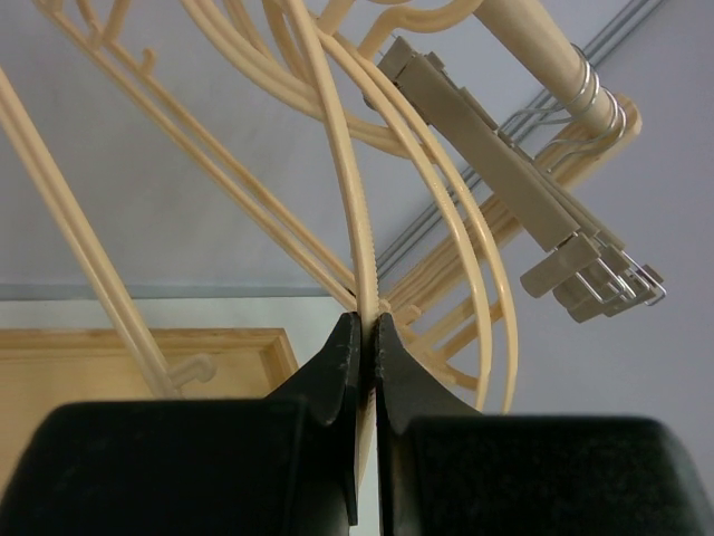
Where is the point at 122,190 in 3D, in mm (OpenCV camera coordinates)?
(-289, -94, 520)

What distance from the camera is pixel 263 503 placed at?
3.1cm

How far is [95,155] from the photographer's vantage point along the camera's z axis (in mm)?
470

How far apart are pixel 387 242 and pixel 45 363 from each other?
25.93 inches

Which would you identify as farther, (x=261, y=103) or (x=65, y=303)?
(x=65, y=303)

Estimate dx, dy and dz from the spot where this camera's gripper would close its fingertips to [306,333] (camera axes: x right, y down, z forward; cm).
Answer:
(-10.7, 10.2, 67.1)

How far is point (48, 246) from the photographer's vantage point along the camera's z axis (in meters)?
0.529

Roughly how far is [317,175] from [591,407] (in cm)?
59.1

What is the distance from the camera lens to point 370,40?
0.742 ft

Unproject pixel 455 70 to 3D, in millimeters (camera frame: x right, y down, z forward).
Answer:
(138, -293, 642)

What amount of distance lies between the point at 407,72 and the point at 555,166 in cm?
16.0

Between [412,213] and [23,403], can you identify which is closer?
[23,403]

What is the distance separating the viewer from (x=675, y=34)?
671 millimetres

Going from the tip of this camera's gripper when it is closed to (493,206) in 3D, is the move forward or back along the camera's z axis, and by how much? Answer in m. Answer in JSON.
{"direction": "forward", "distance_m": 0.286}

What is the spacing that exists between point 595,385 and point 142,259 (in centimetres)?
74.3

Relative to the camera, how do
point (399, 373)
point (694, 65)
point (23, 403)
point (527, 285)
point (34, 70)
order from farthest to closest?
point (694, 65) > point (23, 403) > point (34, 70) > point (527, 285) > point (399, 373)

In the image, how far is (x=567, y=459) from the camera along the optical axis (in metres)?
0.031

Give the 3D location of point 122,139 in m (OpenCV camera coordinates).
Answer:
(-0.262, -0.141, 0.471)

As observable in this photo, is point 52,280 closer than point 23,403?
No

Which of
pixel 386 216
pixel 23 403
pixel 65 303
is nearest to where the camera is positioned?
pixel 23 403

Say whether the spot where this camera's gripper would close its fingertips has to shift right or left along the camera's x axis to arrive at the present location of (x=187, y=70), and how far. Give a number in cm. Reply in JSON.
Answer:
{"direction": "left", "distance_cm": 18.1}

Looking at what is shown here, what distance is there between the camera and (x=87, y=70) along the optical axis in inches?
15.84

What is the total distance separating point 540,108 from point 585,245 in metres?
0.597

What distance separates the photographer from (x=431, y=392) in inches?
3.26

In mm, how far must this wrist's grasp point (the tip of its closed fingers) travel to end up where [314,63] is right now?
85

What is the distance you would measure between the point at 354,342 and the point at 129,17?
415 mm

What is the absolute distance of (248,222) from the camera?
68.1 centimetres
